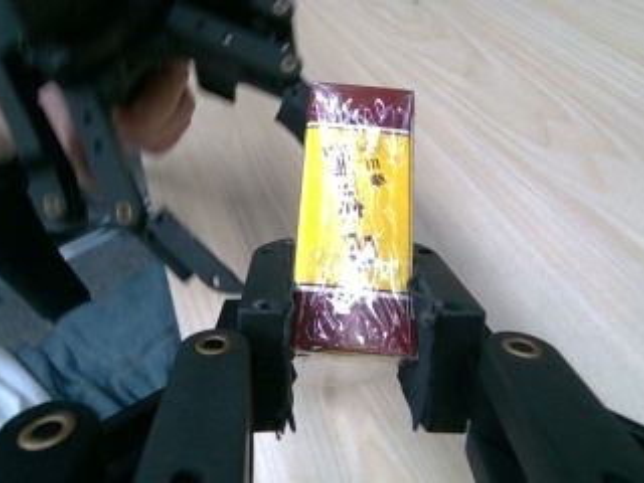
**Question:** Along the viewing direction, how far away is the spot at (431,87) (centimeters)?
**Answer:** 30.7 centimeters

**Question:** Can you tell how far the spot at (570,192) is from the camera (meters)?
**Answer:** 0.235 meters

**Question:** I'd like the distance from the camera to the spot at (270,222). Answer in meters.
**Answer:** 0.274 meters

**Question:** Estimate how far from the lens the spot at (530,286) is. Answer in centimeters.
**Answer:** 21.2 centimeters

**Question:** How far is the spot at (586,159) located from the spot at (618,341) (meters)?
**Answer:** 0.103 meters

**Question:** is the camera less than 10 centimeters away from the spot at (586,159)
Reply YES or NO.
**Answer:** NO

